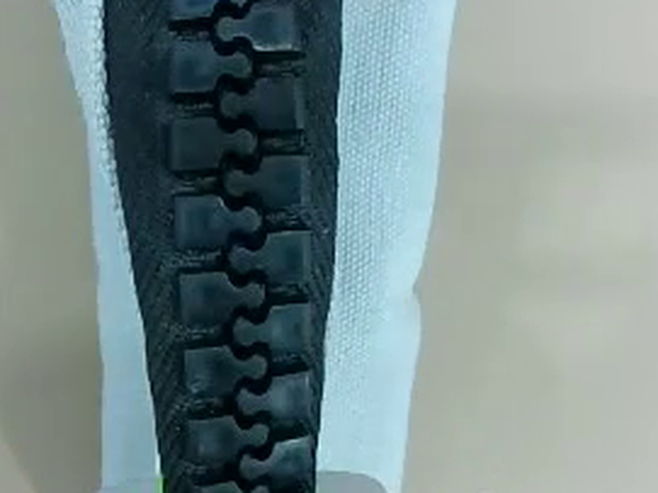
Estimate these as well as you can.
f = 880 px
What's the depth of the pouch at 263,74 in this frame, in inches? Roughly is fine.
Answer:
4
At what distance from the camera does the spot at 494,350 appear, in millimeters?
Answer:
204
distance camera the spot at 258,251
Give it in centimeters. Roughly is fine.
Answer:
9
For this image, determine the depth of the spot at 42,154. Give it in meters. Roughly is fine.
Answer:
0.18
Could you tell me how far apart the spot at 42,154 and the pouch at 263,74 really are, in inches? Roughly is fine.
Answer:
4
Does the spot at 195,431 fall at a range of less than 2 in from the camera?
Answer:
No
